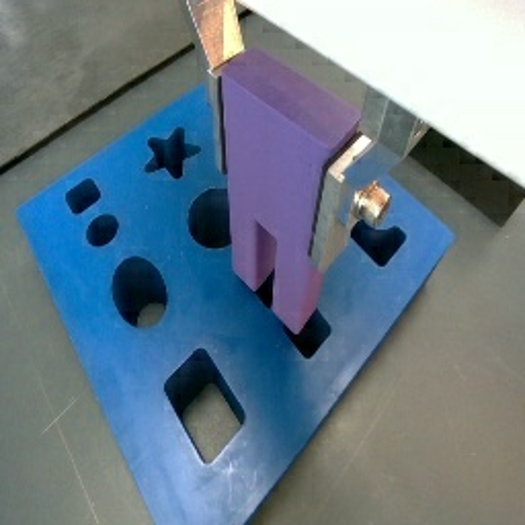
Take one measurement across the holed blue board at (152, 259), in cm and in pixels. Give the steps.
True size ≈ 23.7 cm
Edge pixels: (53, 185), (337, 398)
Size in pixels = sqrt((337 - 53)^2 + (398 - 185)^2) = 355 px
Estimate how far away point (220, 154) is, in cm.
15.8
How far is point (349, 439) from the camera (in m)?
0.217
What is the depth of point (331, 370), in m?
0.186
